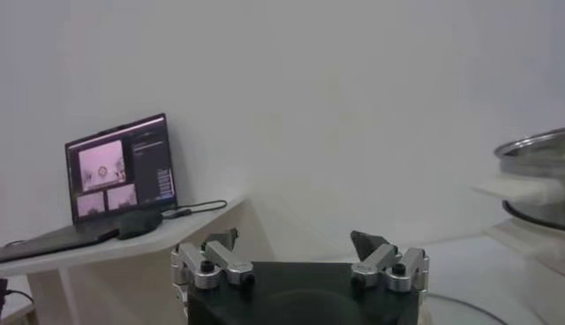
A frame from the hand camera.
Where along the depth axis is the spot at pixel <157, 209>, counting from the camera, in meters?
roughly 0.76 m
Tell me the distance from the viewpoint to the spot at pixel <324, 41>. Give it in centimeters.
roughly 68 cm
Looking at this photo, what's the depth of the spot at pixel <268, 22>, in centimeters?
roughly 71 cm
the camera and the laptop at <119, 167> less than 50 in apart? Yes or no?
yes
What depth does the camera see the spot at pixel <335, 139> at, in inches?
roughly 27 in
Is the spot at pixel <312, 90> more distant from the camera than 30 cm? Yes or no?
yes
